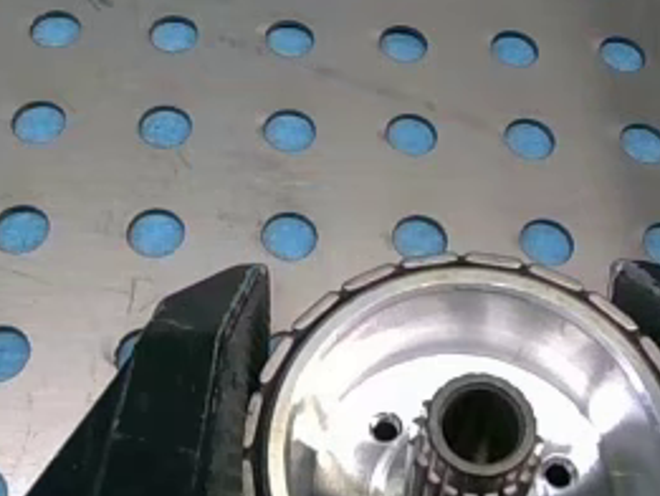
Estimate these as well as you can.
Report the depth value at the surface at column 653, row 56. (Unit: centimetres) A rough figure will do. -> approximately 14 centimeters
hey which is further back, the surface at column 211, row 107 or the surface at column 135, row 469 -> the surface at column 211, row 107
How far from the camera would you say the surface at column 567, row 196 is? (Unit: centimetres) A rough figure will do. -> approximately 13 centimeters
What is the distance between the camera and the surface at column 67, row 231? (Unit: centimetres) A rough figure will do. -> approximately 12 centimeters
